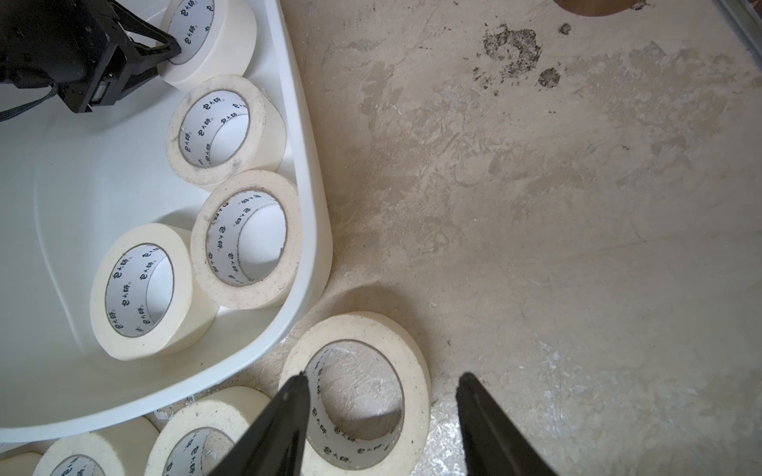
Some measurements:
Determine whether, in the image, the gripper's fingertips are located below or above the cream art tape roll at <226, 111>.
below
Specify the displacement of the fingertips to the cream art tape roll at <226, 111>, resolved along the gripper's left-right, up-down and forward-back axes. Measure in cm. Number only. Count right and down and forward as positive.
[-17.2, -7.2, 26.0]
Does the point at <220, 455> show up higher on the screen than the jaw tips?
no
